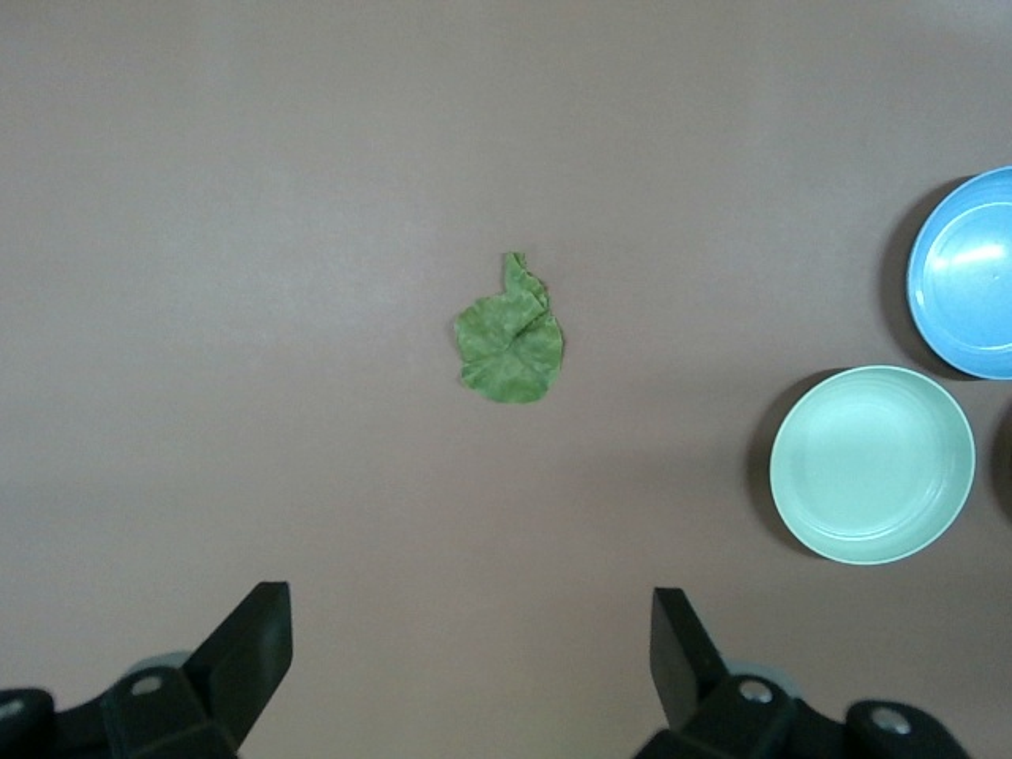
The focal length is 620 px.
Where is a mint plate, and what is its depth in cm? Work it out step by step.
Location: (872, 465)
Opposite edges: (798, 539), (946, 391)
Size in pixels = √((946 - 798)² + (539 - 391)²) = 209 px
Physical size ≈ 20.1 cm
Depth = focal length · physical size / size in pixels = 620 · 20.1 / 209 = 59.6 cm
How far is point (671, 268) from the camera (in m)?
0.595
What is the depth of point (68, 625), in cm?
64.2
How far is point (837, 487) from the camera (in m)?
0.610
